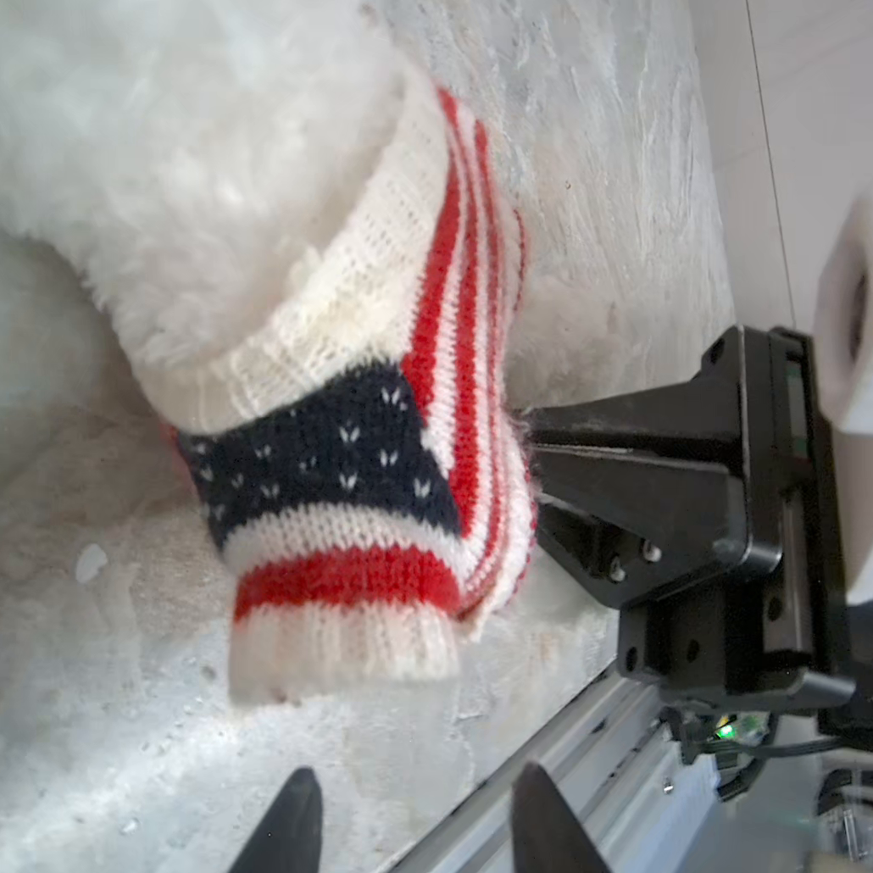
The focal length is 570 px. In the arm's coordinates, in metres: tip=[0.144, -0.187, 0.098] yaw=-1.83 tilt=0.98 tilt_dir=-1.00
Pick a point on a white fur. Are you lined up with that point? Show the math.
White fur: at (130, 96)
Spot straight below the gripper: (164, 714)
Error right in the picture ≈ -0.048 m
Error up in the picture ≈ 0.102 m
Picture right, in the arm's axes = (cos(yaw), sin(yaw)) = (cos(-1.83), sin(-1.83)) = (-0.256, -0.967)
Picture up, in the arm's axes = (-sin(yaw), cos(yaw)) = (0.967, -0.256)
Move = error right × picture right + error up × picture up = -0.048 × (-0.256, -0.967) + 0.102 × (0.967, -0.256) = (0.111, 0.020) m
Target = tip + move = (0.144, -0.187) + (0.111, 0.020) = (0.255, -0.167) m
Distance to move = √(0.111² + 0.020²) = 0.113 m
Lined up (within 0.02 m)? 0.113 ≥ 0.02, so no
